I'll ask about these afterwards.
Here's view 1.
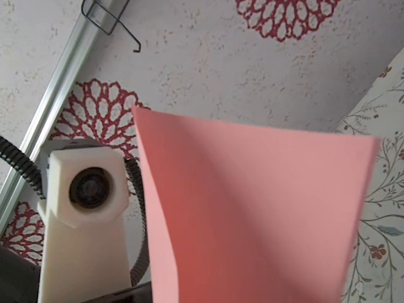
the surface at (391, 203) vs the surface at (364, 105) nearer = The surface at (391, 203).
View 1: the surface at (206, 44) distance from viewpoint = 51.8 cm.
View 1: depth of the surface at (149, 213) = 10.1 cm.
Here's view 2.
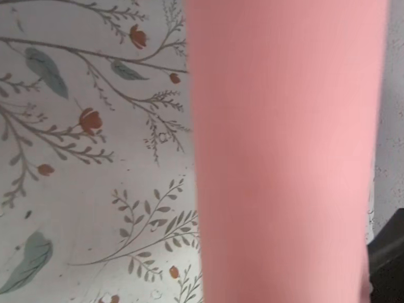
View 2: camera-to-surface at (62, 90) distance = 18.3 cm.
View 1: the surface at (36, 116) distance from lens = 49.6 cm.
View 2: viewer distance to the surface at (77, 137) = 18.7 cm.
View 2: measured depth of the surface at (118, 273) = 20.4 cm.
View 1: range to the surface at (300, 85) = 55.2 cm.
